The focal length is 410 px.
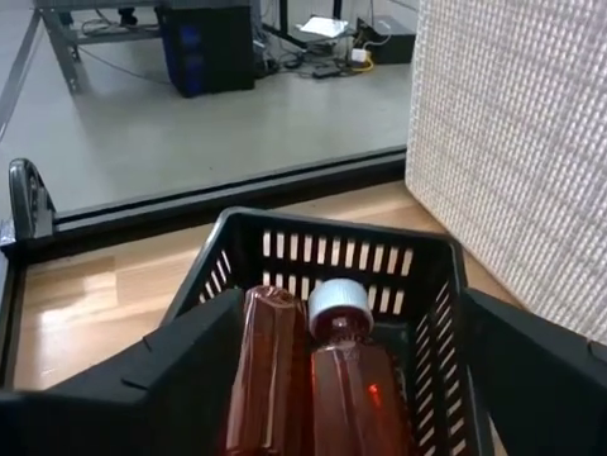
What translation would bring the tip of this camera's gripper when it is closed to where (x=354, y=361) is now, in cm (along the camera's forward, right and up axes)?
(3.2, 0.4, -2.6)

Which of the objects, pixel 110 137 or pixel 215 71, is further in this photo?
pixel 215 71

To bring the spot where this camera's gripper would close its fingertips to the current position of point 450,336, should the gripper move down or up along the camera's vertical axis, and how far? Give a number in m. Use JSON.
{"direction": "down", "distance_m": 0.022}

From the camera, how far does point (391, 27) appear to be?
3.22 meters

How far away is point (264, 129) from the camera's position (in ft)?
6.88

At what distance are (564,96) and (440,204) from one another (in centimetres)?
11.0

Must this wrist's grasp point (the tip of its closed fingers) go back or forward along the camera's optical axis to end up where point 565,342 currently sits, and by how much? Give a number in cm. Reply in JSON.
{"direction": "back", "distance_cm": 3.7}

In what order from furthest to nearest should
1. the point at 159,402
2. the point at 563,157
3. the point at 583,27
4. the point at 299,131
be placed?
the point at 299,131
the point at 563,157
the point at 583,27
the point at 159,402

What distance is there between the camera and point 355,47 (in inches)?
117.09

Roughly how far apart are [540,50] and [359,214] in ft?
0.47

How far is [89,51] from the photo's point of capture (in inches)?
110.43

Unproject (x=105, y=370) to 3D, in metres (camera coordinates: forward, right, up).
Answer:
(0.063, -0.030, -0.022)

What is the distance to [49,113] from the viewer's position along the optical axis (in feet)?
7.21

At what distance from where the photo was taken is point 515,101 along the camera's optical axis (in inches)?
7.33

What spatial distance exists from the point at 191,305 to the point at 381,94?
2.54 metres

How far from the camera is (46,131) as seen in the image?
80.70 inches

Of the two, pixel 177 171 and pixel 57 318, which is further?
pixel 177 171

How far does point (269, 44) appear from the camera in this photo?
9.591ft

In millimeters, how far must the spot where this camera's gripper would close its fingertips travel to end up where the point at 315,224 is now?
93

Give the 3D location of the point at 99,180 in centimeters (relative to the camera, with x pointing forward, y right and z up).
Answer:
(174.3, -85.7, 19.9)

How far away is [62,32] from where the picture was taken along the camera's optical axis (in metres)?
2.25

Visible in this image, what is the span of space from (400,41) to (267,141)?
5.709 feet

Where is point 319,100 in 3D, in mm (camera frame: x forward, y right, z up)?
(2382, 94, 737)

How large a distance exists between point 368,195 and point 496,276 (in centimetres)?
10.4

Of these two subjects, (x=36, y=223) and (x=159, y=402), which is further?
(x=36, y=223)

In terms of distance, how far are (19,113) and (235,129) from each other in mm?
1157

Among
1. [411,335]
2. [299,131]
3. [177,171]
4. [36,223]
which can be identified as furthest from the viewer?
[299,131]
